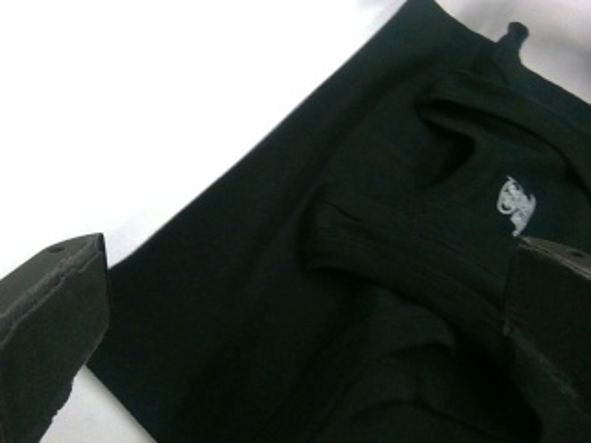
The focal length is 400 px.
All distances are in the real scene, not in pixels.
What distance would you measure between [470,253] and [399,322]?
0.06 meters

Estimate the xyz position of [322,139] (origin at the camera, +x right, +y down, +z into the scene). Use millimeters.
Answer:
(15, -49, 241)

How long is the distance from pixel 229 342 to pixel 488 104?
0.21 m

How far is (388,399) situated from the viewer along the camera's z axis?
173mm

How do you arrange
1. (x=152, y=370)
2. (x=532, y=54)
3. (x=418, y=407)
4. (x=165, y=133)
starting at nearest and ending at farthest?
(x=152, y=370) < (x=418, y=407) < (x=165, y=133) < (x=532, y=54)

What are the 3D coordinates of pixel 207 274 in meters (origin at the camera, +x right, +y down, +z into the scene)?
(-0.040, 0.024, 0.180)

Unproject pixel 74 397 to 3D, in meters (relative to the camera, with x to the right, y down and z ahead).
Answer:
(-0.083, 0.066, 0.144)

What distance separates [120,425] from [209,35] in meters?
0.23

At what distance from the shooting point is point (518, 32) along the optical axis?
0.33m

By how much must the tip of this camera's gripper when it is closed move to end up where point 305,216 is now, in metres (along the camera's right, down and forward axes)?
(0.003, -0.010, 0.091)

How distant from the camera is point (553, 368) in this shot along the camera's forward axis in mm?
80

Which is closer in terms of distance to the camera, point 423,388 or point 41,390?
point 41,390

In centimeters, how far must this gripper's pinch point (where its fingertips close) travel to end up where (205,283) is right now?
7.9

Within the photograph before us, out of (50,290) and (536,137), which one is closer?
(50,290)

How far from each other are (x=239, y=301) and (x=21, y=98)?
157 mm

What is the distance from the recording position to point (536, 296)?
8.4cm

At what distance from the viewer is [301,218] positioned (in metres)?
0.21

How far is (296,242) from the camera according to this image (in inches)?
7.90

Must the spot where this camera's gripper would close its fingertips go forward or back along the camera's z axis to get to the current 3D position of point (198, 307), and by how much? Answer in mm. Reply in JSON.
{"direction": "forward", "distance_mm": 58}

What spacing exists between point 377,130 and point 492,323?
13.6cm

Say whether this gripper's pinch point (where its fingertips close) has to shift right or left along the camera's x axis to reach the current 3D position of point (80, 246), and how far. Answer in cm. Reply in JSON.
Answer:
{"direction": "left", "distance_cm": 4.7}

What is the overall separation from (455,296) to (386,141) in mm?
115

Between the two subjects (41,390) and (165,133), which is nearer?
(41,390)

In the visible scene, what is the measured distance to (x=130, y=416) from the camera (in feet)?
0.48

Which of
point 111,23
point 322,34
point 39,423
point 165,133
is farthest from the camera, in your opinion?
point 322,34

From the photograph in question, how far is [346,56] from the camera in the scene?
0.956 feet

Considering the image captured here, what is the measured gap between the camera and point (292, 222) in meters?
0.21
